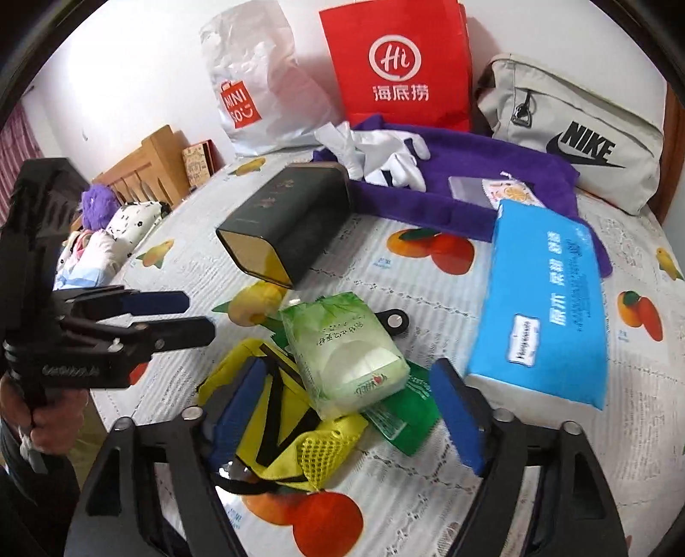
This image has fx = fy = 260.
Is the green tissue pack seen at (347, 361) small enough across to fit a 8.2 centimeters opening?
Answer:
yes
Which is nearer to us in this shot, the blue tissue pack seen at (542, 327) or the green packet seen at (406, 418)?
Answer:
the blue tissue pack
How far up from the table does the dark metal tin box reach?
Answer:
6.3 centimeters
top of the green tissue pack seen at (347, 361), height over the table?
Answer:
5.0 centimeters
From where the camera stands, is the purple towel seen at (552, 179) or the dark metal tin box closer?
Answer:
the dark metal tin box
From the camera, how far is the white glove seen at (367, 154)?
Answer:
28.1 centimeters
